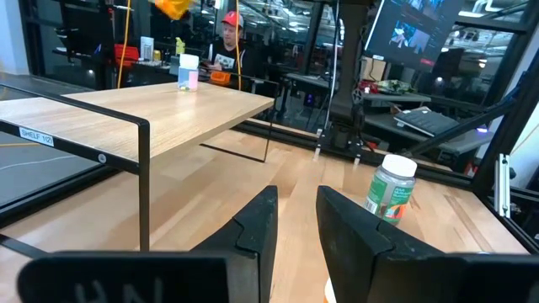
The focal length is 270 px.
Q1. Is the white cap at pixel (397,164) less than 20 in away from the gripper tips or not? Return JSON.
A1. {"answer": true}

